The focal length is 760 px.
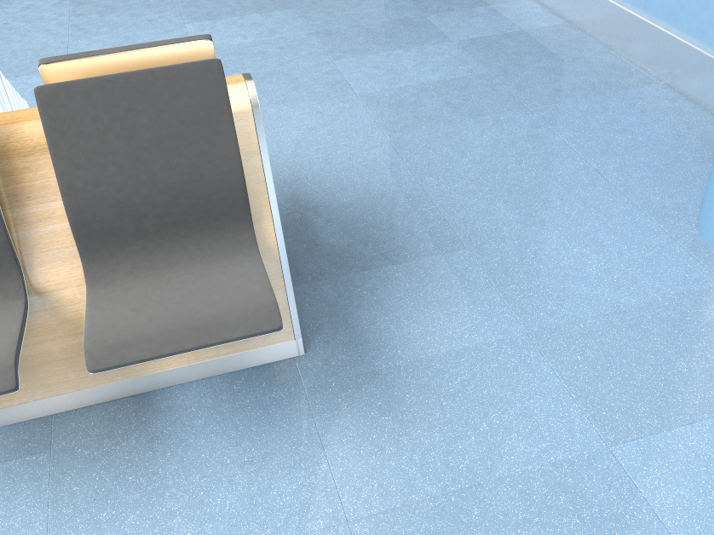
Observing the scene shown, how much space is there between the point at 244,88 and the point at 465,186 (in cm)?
127

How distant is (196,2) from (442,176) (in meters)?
2.95

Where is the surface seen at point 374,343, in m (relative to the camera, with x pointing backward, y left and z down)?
(-2.43, -0.06, 0.24)

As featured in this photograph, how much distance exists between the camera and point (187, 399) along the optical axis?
7.46 ft

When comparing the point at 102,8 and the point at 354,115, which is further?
the point at 102,8

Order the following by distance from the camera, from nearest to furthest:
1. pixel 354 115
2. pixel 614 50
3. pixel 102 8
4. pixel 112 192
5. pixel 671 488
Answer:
1. pixel 671 488
2. pixel 112 192
3. pixel 354 115
4. pixel 614 50
5. pixel 102 8

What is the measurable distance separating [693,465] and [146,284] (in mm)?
1551

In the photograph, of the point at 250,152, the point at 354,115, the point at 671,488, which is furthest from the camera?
the point at 354,115

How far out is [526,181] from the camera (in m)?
3.17

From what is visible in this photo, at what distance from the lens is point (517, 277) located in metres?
2.66

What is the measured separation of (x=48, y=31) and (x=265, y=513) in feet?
13.6

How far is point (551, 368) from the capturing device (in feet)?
7.53

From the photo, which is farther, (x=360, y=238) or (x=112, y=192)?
(x=360, y=238)

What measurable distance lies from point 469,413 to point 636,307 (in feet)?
2.45

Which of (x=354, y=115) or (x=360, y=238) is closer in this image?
(x=360, y=238)

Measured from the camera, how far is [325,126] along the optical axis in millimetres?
3674

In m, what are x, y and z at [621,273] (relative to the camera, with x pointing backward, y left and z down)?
(-2.64, -0.93, 0.02)

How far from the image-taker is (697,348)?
91.8 inches

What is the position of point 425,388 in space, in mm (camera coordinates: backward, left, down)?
(-2257, -205, 363)

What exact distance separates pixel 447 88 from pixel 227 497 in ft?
8.62

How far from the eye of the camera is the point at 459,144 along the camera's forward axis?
346 centimetres

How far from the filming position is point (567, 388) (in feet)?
7.30

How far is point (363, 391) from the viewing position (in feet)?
7.42
